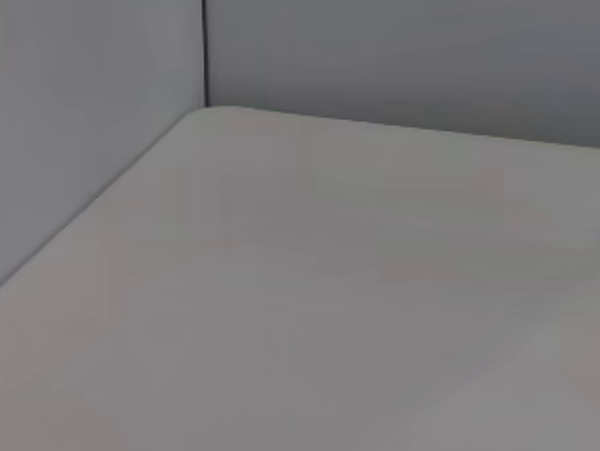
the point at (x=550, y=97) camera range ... 734 mm.
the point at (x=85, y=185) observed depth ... 626 mm.
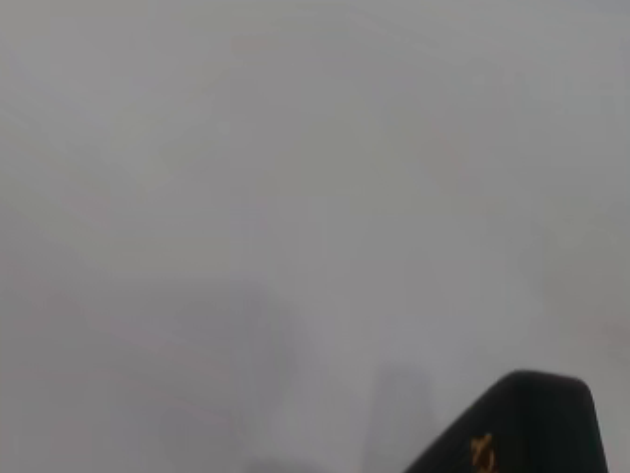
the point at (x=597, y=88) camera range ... 432 mm.
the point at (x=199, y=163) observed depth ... 327 mm.
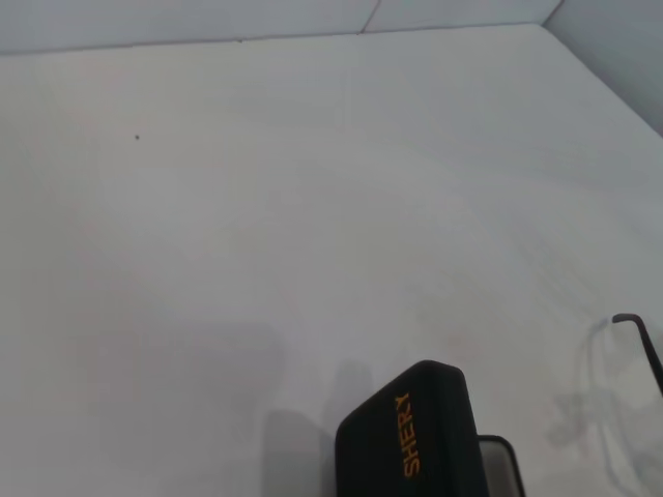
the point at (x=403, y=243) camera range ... 392 mm.
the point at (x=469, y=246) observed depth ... 423 mm.
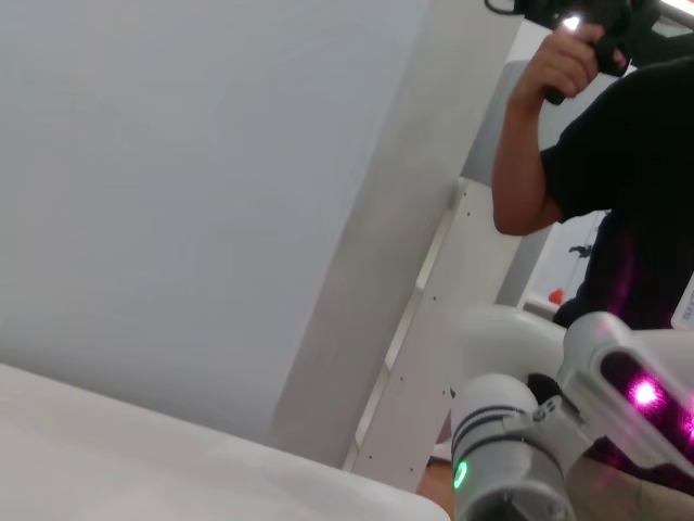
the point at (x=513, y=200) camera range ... 850 mm.
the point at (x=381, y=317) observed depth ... 1564 mm.
